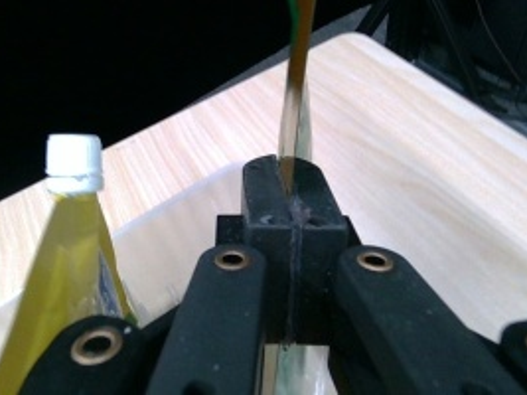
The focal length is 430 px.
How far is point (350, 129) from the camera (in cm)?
41.0
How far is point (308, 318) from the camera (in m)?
0.081
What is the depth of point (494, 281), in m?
0.295
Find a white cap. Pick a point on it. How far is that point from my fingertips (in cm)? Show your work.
Where the fingertips would meet: at (268, 183), depth ≈ 11.2 cm
White cap: at (74, 151), depth ≈ 15.9 cm
Forward = object depth − fingertip depth = 15.9 − 11.2 = 4.7 cm
Right of the fingertips ≈ -6.8 cm
Down from the fingertips ≈ -0.9 cm
Straight-line distance = √(forward² + right² + down²) = √(4.7² + (-6.8)² + (-0.9)²) = 8.3 cm
